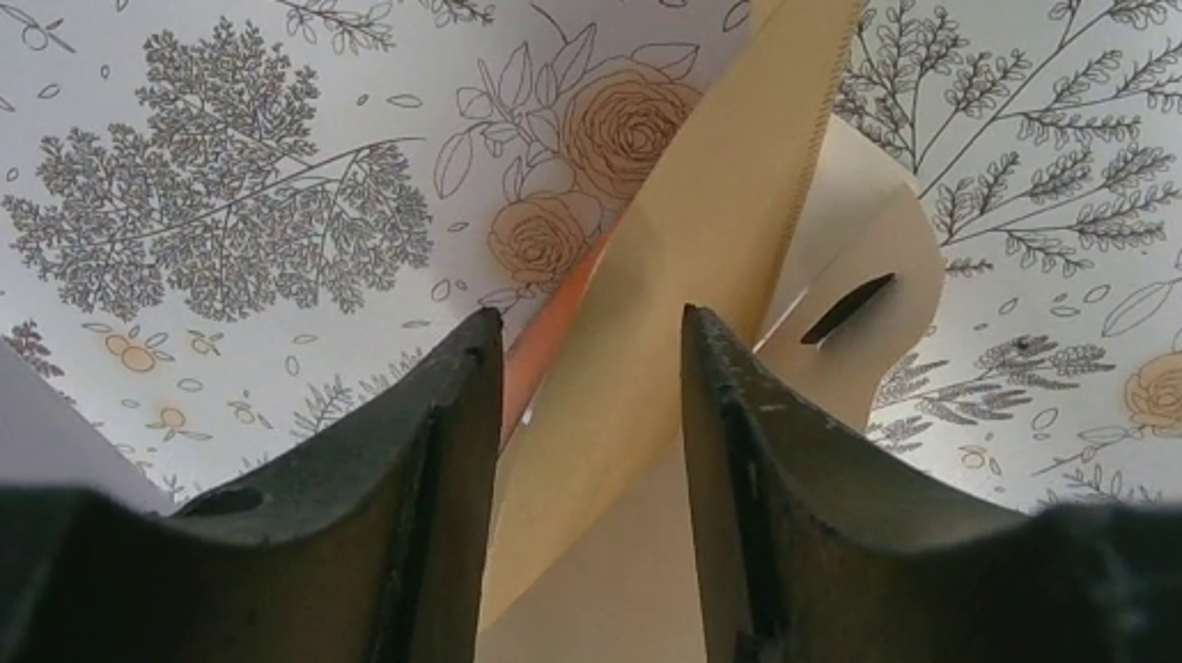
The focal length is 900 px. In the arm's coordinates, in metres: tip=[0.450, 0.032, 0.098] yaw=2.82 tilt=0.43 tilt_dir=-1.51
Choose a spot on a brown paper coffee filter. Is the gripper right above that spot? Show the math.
Brown paper coffee filter: pixel (703, 237)
Going straight down, the gripper lands at: (649, 137)
Gap right in the image ≈ 0.016 m
Gap up in the image ≈ -0.004 m
Image right, in the arm's axes = (cos(yaw), sin(yaw)) = (cos(2.82), sin(2.82)) = (-0.949, 0.316)
Image up, in the arm's axes = (-sin(yaw), cos(yaw)) = (-0.316, -0.949)
Move = gap right × image right + gap up × image up = 0.016 × (-0.949, 0.316) + (-0.004) × (-0.316, -0.949) = (-0.014, 0.009) m
New position = tip + move = (0.450, 0.032) + (-0.014, 0.009) = (0.436, 0.041) m
Distance to move = √((-0.014)² + 0.009²) = 0.017 m
Lined up (within 0.02 m)? 0.017 < 0.02, so yes
